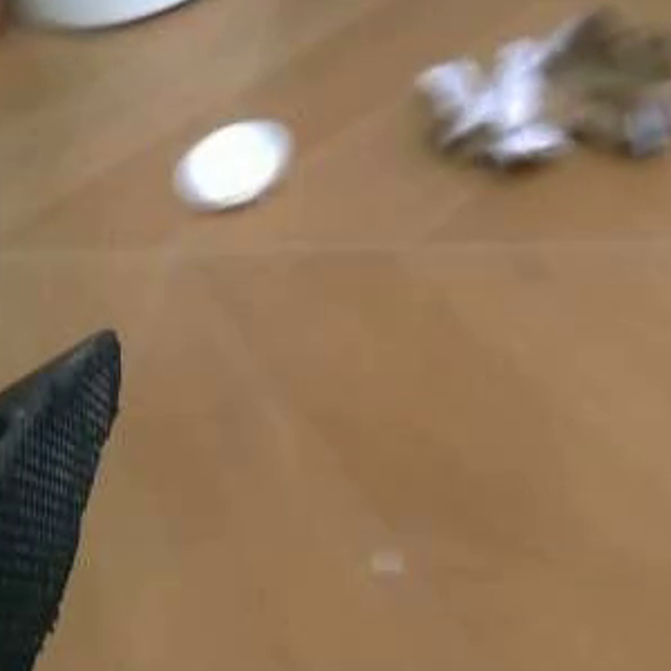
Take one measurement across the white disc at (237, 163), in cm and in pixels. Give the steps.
Real span ≈ 11.1 cm
Edges: (177, 194), (289, 138)
Span in the image = √((289 - 177)² + (194 - 138)²) = 125 px
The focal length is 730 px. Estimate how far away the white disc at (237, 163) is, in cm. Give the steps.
Depth = focal length · real span / span in the image = 730 · 11.1 / 125 = 64.8 cm
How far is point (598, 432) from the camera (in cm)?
45.7
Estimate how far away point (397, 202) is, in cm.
61.8
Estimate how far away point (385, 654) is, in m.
0.398
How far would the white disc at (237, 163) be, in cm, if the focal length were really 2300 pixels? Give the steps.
Depth = focal length · real span / span in the image = 2300 · 11.1 / 125 = 204.2 cm
